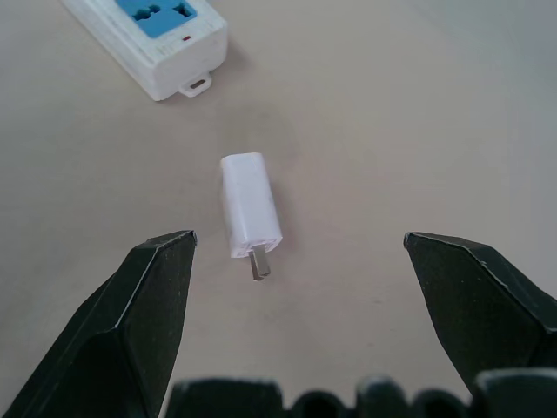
Guess the length of the small white boxy charger at (x=252, y=221).
Answer:
2.5 inches.
Tell me the width of the small white boxy charger at (x=252, y=221) in the real world.
Answer:
1.0 inches.
